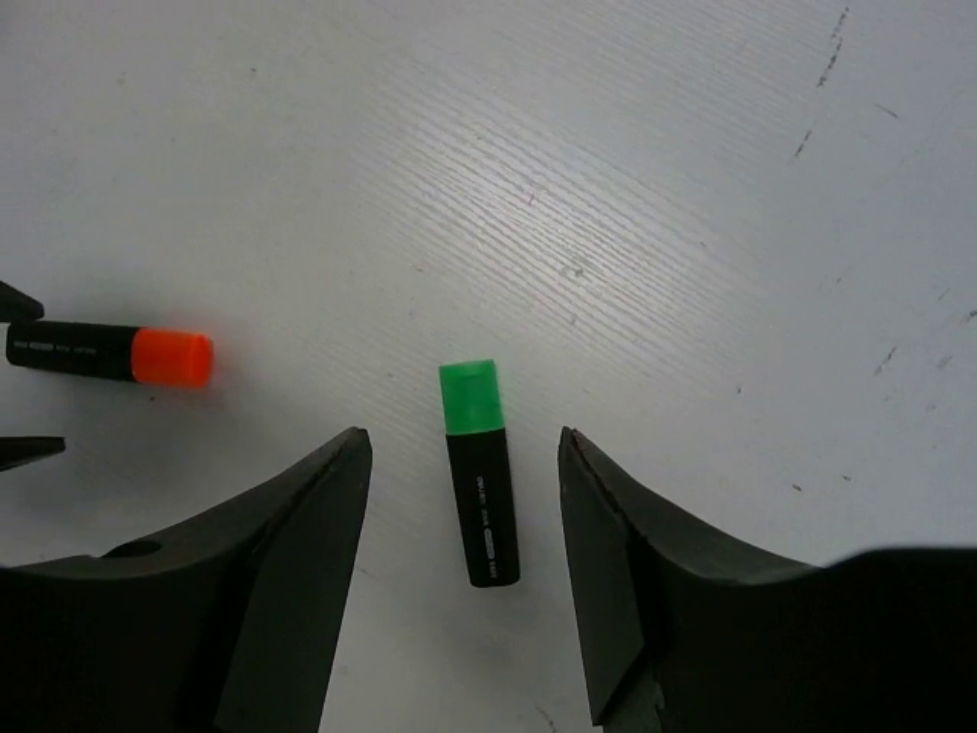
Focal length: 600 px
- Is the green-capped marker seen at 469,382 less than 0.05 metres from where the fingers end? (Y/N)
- N
